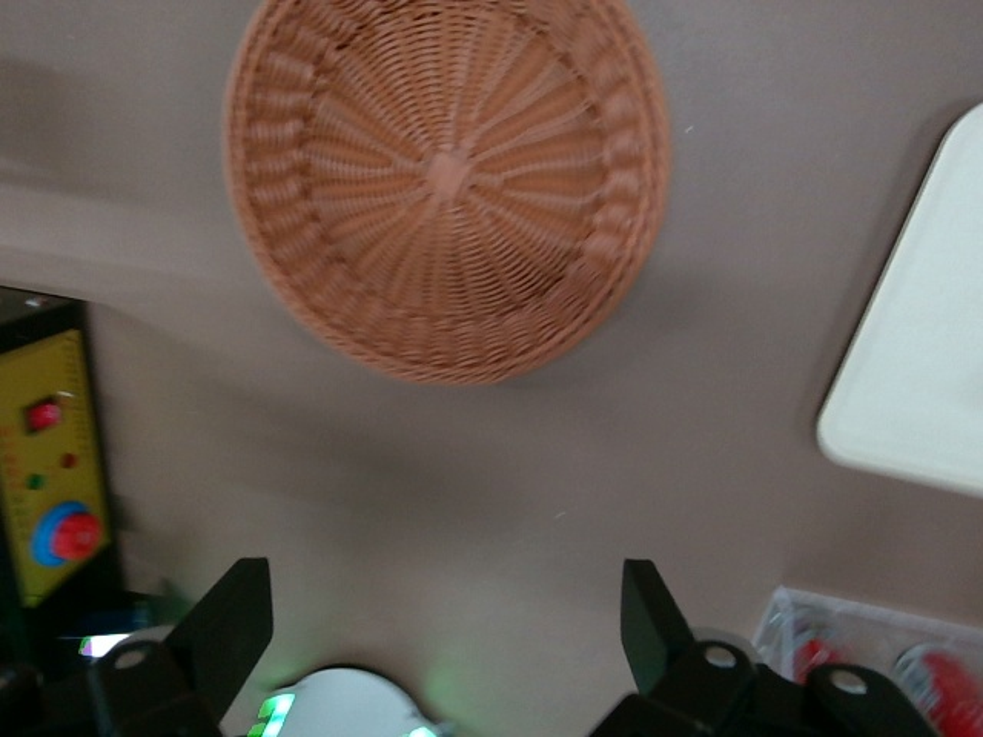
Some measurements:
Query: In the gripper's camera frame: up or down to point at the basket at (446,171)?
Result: up
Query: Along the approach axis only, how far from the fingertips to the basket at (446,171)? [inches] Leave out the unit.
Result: 11.6
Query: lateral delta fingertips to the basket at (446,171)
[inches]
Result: left: 0.9
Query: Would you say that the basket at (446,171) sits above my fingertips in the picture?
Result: yes
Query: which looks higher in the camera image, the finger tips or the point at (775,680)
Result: the finger tips
